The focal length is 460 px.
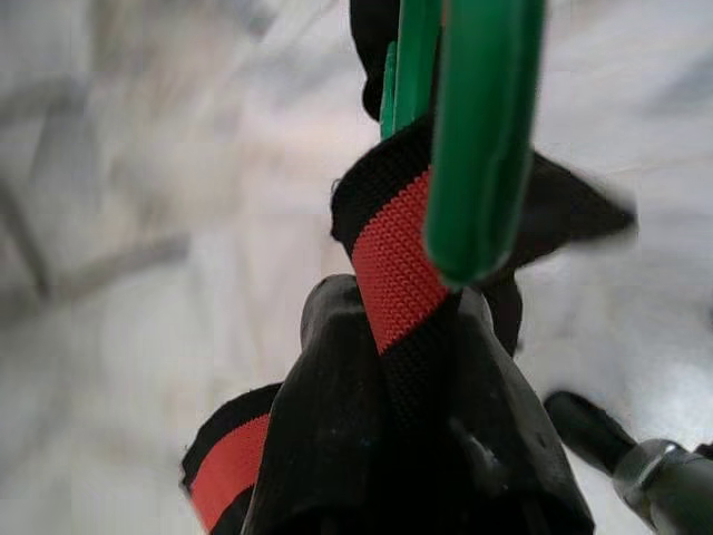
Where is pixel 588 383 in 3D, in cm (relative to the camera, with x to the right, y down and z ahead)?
(31.8, 16.5, 62.1)

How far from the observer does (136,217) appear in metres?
0.895

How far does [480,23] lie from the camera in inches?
2.25

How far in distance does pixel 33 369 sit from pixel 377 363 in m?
1.089

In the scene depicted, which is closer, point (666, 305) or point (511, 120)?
point (511, 120)

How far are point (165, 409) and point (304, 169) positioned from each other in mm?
511

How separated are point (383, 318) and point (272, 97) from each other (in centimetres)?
89.1

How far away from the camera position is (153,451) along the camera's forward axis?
2.681 ft

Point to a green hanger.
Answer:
[475, 133]

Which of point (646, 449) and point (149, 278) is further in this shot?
point (149, 278)

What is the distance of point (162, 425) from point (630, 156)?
0.918 m

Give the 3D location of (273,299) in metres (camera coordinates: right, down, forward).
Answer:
(-0.157, 0.060, 0.809)

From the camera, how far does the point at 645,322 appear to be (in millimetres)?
618

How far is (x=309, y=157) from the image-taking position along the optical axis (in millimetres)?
833

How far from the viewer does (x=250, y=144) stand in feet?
2.832

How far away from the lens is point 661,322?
0.613 meters

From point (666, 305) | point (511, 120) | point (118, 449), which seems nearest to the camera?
point (511, 120)

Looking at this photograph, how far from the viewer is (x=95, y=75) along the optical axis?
0.980m
